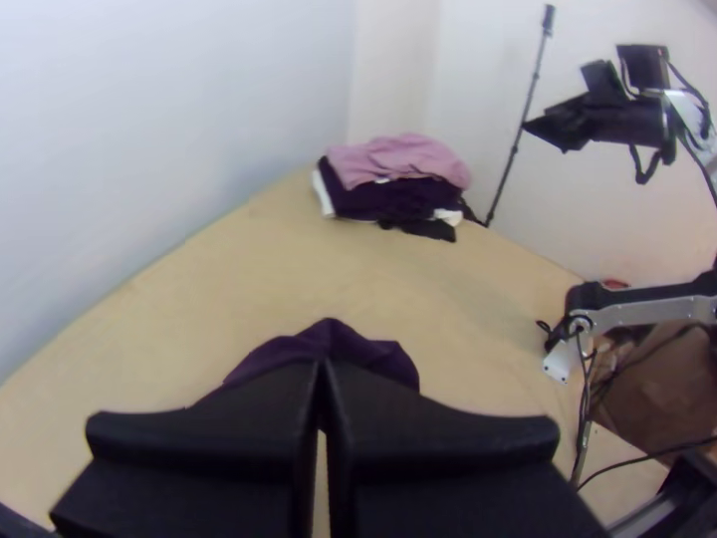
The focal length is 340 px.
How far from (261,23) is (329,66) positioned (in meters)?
0.310

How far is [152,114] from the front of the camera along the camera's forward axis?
1.503 feet

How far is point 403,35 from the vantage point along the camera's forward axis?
3.858 ft

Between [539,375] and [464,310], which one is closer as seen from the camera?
[539,375]

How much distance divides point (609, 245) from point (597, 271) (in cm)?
18.5

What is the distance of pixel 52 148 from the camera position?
1.031ft

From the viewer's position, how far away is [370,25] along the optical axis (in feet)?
3.090

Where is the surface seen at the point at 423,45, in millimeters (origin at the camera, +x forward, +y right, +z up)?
(1389, 344, 1074)

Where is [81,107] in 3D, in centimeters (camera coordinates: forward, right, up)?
(33.0, -38.7, 23.9)

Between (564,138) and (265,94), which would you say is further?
(265,94)

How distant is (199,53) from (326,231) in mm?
428

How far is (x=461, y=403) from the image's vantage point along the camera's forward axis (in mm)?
438

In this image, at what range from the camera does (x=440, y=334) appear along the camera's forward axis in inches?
20.59

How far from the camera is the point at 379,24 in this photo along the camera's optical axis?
98.7cm

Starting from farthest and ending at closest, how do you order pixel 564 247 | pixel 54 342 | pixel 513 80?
pixel 564 247
pixel 513 80
pixel 54 342

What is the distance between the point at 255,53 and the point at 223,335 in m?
0.574

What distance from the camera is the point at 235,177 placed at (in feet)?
2.370

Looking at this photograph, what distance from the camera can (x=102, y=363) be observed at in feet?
1.267

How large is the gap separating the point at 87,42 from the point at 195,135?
11.68 inches

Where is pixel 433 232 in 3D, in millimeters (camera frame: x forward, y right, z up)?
(707, 158, 76)

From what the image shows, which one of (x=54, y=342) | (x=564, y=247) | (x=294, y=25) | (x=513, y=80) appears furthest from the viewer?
(x=564, y=247)

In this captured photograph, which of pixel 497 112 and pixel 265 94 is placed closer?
pixel 265 94

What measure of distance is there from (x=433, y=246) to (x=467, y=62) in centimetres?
144.9
